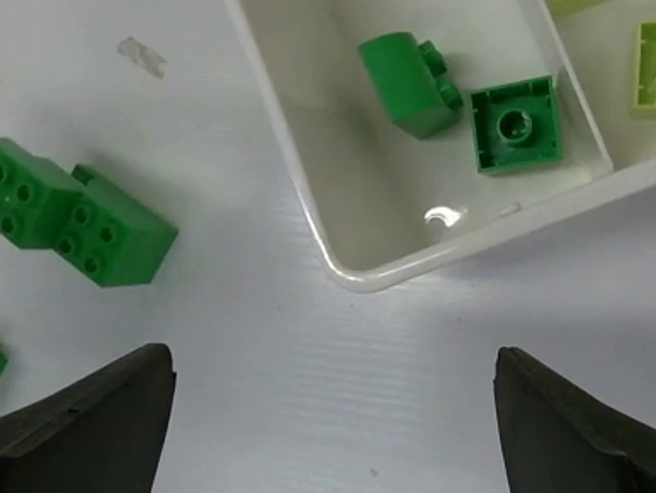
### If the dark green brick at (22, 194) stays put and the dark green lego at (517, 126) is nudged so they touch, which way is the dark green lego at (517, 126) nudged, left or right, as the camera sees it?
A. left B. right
A.

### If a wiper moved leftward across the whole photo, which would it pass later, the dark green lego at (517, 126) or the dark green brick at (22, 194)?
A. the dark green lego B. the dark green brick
B.

